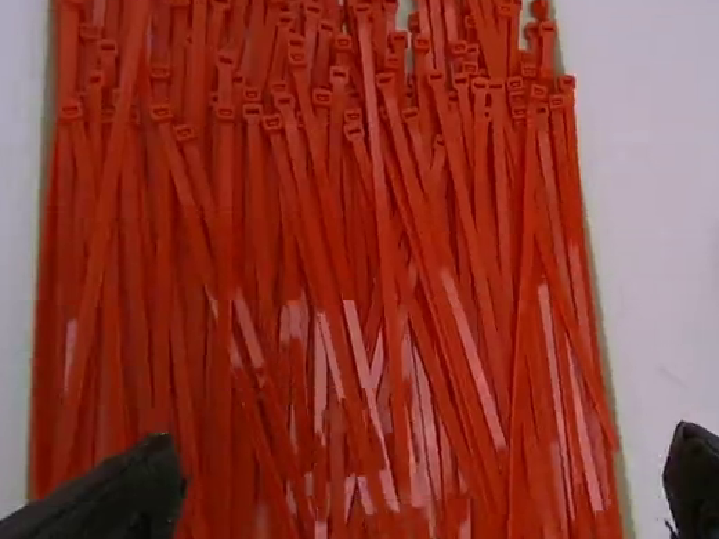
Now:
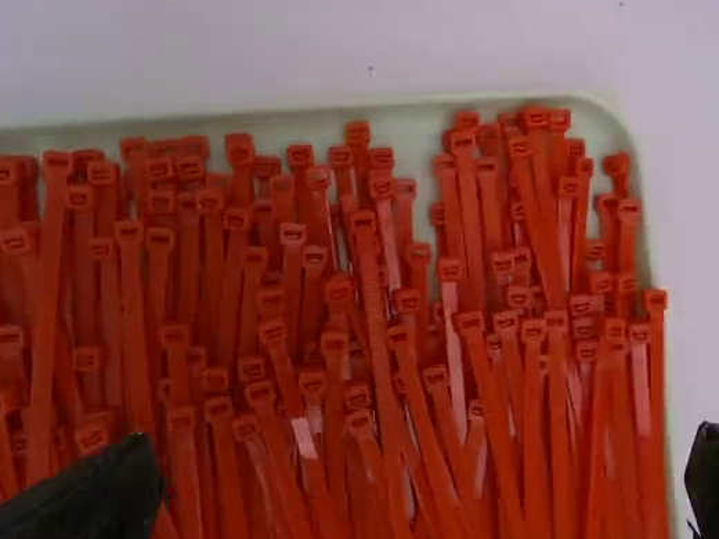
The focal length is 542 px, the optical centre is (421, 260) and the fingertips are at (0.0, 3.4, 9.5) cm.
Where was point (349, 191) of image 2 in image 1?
out of view
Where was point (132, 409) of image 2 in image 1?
[188, 105]
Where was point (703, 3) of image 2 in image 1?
out of view
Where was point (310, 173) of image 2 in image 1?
out of view
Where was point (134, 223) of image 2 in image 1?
out of view
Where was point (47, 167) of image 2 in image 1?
out of view
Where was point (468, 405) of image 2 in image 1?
[433, 136]
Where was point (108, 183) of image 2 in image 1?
out of view
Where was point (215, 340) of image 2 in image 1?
[253, 69]
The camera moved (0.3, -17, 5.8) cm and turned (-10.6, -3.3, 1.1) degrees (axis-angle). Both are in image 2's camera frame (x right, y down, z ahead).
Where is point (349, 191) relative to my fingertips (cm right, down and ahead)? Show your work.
Match in image 1: out of view, so can't triangulate
Depth by eye ~ 20.5 cm
Right of the camera = (x - centre x) * depth / focal length = (349 - 421) * 20.5 / 542 = -2.7 cm
Down from the camera = (y - centre y) * depth / focal length = (191 - 260) * 20.5 / 542 = -2.6 cm
From the fingertips = (right, down, depth) - fingertips = (-2.7, -2.6, 20.5) - (0.0, 3.4, 9.5) = (-2.7, -6.0, 11.0) cm
Would closing now pinch that exact spot? no
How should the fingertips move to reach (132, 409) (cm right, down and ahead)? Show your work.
Match in image 1: (188, 105)
Lens distortion: small
Without the rotation = (188, 105) rotated by (10.6, 3.3, -1.1) degrees = (205, -1)
Shift in y = -1 - 409 = -410 px
Pixels from centre = -1 - 260 = -261 px
Depth = (focal length * move down - pixels from centre * move ahead) / shift = (542 * (-17) - (-261) * 5.8) / (-410) = (-9214 - (-1513.8)) / (-410) = -7700.2 / (-410) = 18.8 cm
Right of the camera ~ -10.2 cm
Down from the camera ~ 5.2 cm
From the fingertips = (right, down, depth) - fingertips = (-10.2, 5.2, 18.8) - (0.0, 3.4, 9.5) = (-10.2, 1.8, 9.3) cm
Would closing now pinch that exact spot? no
